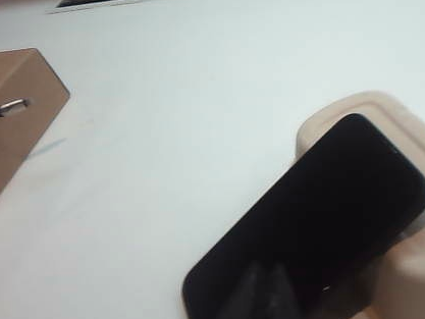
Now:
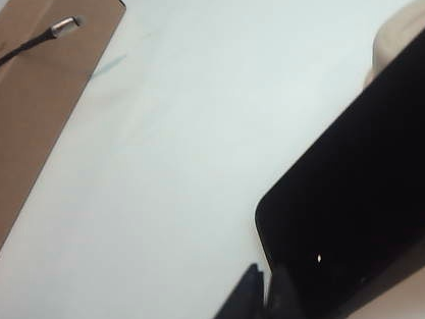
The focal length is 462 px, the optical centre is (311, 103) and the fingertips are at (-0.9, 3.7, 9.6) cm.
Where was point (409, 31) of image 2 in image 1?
[324, 126]
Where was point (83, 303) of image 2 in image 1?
out of view
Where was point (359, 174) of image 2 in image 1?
[279, 242]
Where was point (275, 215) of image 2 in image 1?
[202, 285]
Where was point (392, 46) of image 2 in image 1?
[311, 137]
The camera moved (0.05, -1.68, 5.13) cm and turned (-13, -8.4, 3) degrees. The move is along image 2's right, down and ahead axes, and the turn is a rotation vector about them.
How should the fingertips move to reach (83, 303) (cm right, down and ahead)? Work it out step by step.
Same point in image 1: out of view, so can't triangulate
Depth by eye ≈ 29.1 cm
Right of the camera = (x - centre x) · depth / focal length = (83 - 311) · 29.1 / 462 = -14.4 cm
Down from the camera = (y - centre y) · depth / focal length = (303 - 103) · 29.1 / 462 = 12.6 cm
From the fingertips = (right, down, depth) - fingertips = (-14.4, 12.6, 29.1) - (-0.9, 3.7, 9.6) = (-13.5, 8.9, 19.5) cm
Between the fingers? no
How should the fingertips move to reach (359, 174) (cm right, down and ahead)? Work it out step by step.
Same point in image 1: (279, 242)
Lens distortion: small
Corrected for the turn = (279, 242) rotated by (13, 8.4, -3) degrees = (351, 133)
Disparity in y = 133 - 174 = -41 px
Pixels from centre = 133 - 103 = 30 px
Depth = (focal length · move down - pixels from centre · move ahead) / disparity = (462 · (-1.68) - 30 · 5.13) / (-41) = (-776.16 - 153.9) / (-41) = -930.06 / (-41) = 22.7 cm
Right of the camera = (x - centre x) · depth / focal length = (359 - 311) · 22.7 / 462 = 2.4 cm
Down from the camera = (y - centre y) · depth / focal length = (174 - 103) · 22.7 / 462 = 3.5 cm
From the fingertips = (right, down, depth) - fingertips = (2.4, 3.5, 22.7) - (-0.9, 3.7, 9.6) = (3.3, -0.2, 13.1) cm
Between the fingers? no
